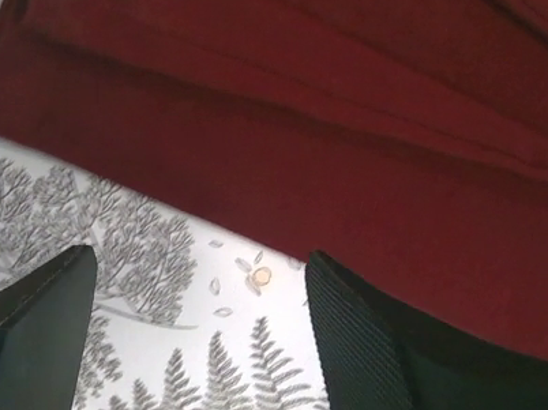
The camera sees the spot at pixel (x=192, y=245) at a depth of 20.4 centimetres.
Between the spot at pixel (x=341, y=397) and the spot at pixel (x=344, y=87), the one that lies farther from the camera is the spot at pixel (x=344, y=87).
distance from the spot at pixel (x=37, y=309) to the spot at pixel (x=55, y=176) is roughly 9.4 centimetres
Comparing how far the spot at pixel (x=55, y=176) and the spot at pixel (x=470, y=168) are from the camera, the farther is the spot at pixel (x=470, y=168).
